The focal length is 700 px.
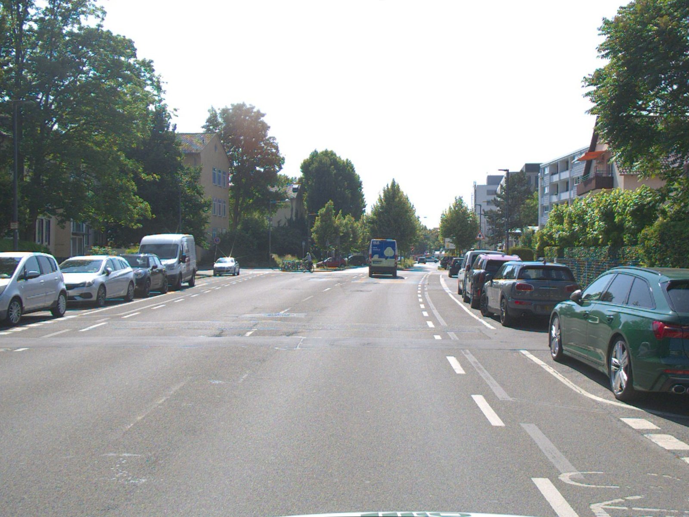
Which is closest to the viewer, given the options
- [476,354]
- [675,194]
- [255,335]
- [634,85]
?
[476,354]

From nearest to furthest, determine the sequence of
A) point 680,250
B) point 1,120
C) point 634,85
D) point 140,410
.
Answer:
1. point 140,410
2. point 680,250
3. point 634,85
4. point 1,120

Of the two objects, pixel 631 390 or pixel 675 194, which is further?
pixel 675 194

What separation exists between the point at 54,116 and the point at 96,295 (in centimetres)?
1873

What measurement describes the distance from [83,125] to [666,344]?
110 ft

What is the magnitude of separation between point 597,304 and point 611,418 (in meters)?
2.58

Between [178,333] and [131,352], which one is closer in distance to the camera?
[131,352]

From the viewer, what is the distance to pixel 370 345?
37.4 feet

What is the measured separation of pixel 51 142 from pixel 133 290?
14.4 m

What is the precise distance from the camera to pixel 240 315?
17.1 metres

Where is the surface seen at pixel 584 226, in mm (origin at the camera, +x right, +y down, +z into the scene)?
(9817, -1251, 28018)

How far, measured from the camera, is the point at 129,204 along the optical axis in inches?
1526

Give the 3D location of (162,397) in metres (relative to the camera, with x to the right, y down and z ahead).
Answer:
(-1.90, 1.38, 7.40)

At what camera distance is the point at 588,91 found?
20.8 m

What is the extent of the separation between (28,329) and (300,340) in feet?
19.5

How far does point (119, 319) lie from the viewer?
15668 millimetres

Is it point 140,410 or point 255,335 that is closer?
point 140,410

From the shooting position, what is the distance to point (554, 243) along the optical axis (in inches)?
1545

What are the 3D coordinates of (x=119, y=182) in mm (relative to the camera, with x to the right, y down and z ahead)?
(-12568, -4053, 39571)

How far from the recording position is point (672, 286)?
7.12 m

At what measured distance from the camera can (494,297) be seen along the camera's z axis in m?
17.3

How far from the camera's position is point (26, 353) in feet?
35.4

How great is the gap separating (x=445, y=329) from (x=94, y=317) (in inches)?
326
